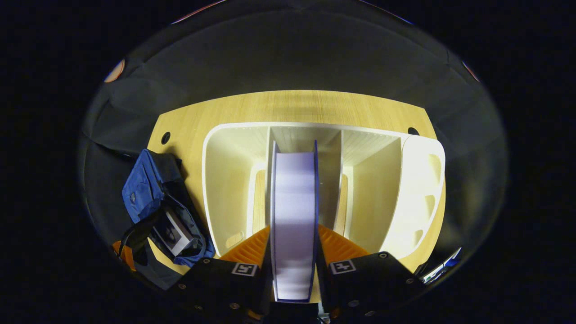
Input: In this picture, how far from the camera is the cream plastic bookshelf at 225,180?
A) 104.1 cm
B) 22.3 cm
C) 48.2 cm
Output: B) 22.3 cm
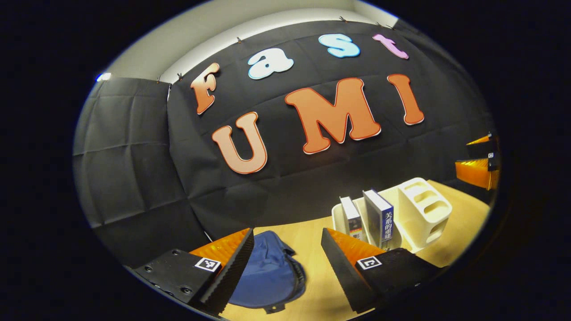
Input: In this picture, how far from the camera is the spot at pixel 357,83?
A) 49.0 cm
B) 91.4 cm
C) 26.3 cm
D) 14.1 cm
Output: A) 49.0 cm
